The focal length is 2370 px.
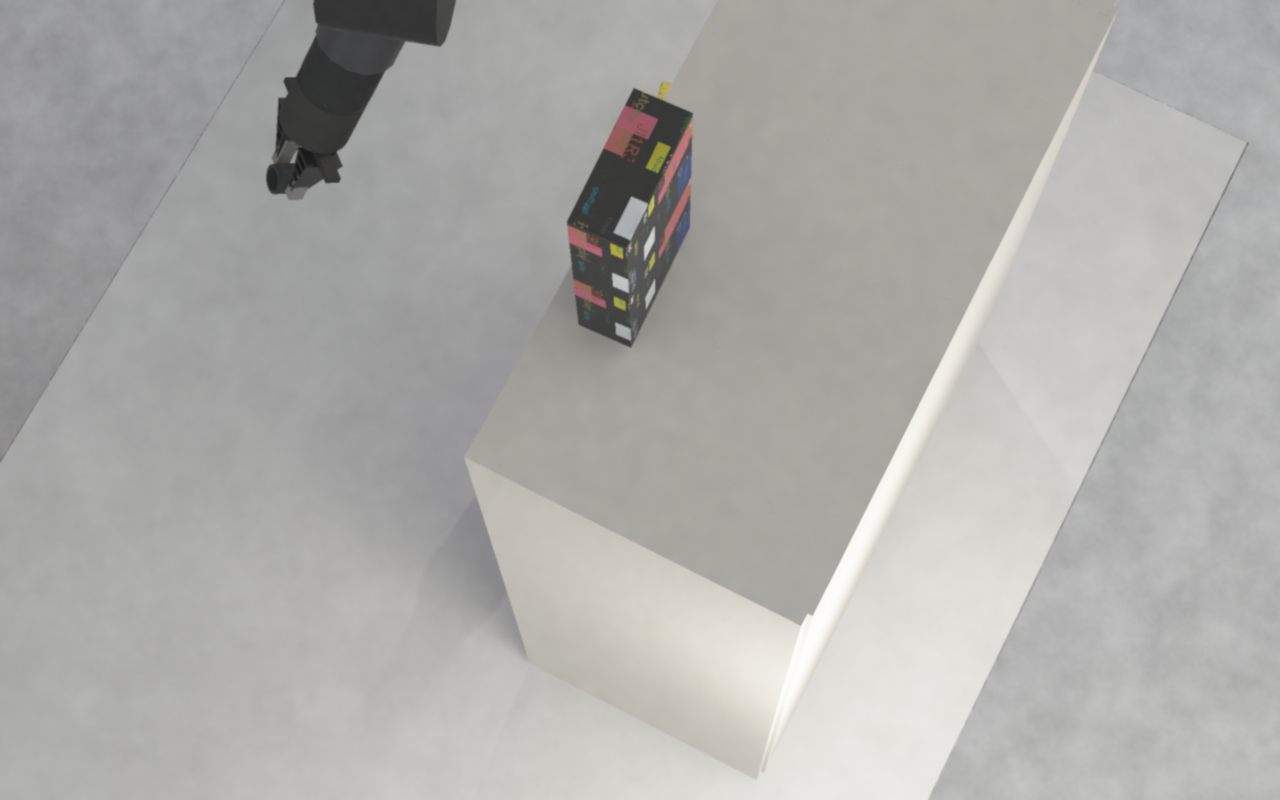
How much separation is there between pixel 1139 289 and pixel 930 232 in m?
0.826

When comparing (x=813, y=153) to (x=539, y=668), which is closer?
(x=813, y=153)

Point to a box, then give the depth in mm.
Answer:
(631, 217), 1312 mm

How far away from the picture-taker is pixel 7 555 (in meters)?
2.216

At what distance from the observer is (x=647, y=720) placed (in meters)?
2.144

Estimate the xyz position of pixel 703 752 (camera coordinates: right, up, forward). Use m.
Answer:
(0.058, -0.320, 2.156)

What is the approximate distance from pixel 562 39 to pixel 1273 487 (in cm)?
117.5

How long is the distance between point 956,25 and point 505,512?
434 millimetres

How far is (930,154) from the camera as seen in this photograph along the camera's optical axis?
1.520 metres

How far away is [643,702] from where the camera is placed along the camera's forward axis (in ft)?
6.736

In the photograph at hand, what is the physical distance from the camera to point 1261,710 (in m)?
2.909

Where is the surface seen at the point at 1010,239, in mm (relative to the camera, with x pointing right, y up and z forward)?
(261, 113, 1670)

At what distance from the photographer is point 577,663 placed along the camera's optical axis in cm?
203.3

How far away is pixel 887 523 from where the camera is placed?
7.127 feet

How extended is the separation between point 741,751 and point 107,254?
1401mm

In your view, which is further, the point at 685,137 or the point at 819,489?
the point at 819,489

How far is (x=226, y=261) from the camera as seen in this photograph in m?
2.295

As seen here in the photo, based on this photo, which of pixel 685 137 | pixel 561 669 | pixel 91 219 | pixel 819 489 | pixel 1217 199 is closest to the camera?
pixel 685 137
